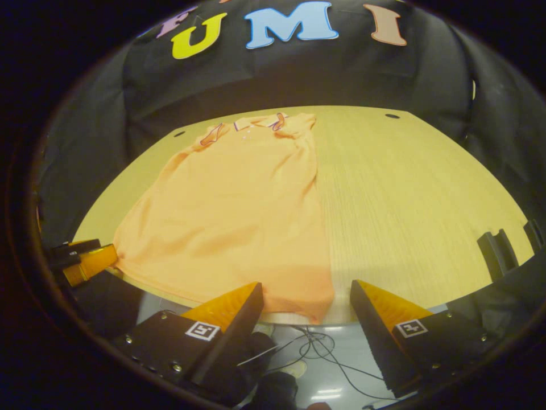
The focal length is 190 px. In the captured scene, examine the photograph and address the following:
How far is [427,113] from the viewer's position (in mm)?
440

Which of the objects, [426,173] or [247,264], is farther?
[426,173]

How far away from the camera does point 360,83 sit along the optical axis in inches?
19.24

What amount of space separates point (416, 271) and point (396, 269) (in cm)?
2.3

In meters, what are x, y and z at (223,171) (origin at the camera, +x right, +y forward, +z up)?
(-0.088, 0.306, 0.065)

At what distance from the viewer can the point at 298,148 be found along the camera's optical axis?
0.322 m

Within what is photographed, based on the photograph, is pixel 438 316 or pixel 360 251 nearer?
pixel 438 316

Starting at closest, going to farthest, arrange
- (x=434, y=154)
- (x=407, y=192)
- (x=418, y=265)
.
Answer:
(x=418, y=265)
(x=407, y=192)
(x=434, y=154)

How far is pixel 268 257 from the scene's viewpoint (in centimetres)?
17.1

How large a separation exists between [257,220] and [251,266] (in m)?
0.063

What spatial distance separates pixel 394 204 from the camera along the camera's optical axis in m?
0.189

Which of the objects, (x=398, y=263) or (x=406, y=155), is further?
(x=406, y=155)

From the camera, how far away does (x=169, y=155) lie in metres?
0.465

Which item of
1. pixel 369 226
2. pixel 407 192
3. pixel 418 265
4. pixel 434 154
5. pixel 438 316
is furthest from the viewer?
pixel 434 154

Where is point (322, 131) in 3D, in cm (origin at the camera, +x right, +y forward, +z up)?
(10.8, 38.3, 19.5)

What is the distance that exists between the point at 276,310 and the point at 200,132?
0.644 meters

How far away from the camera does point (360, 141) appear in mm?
323

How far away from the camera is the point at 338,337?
544 mm

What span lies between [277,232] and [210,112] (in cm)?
76.1

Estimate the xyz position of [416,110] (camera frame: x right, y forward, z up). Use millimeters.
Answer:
(562, 480, 462)

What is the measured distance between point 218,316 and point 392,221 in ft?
0.646

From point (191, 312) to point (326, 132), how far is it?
1.409 feet

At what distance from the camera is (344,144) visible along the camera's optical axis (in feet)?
1.045
